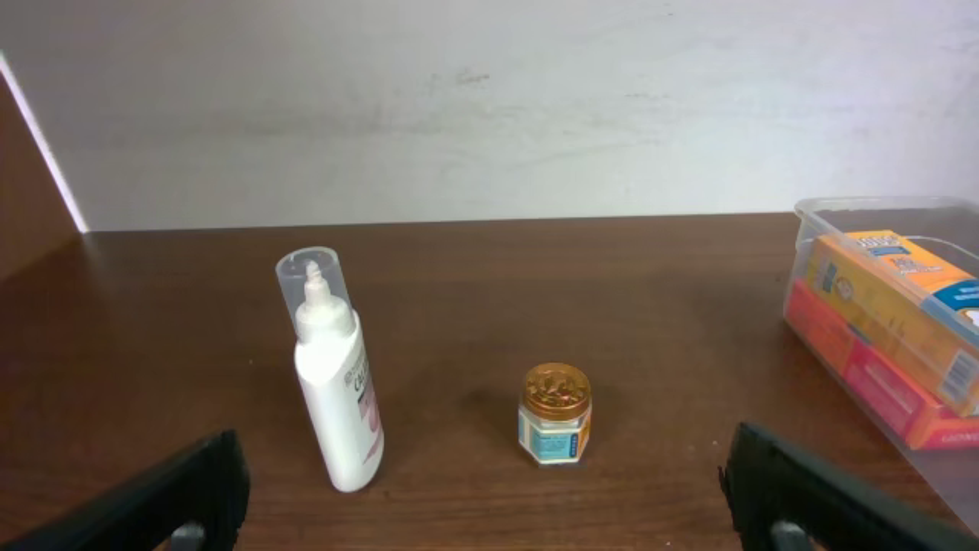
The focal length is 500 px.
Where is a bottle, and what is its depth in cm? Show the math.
Location: (340, 401)
Endpoints: (296, 376), (367, 362)
Apparent size = √((367 - 296)² + (376 - 362)²) = 72 px
Real size ≈ 3.4 cm
Depth = focal length × real size / apparent size = 500 × 3.4 / 72 = 23.6 cm
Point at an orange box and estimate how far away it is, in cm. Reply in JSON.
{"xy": [903, 308], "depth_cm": 29.4}
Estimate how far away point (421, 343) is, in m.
0.412
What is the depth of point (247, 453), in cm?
31.8
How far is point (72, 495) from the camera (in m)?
0.295
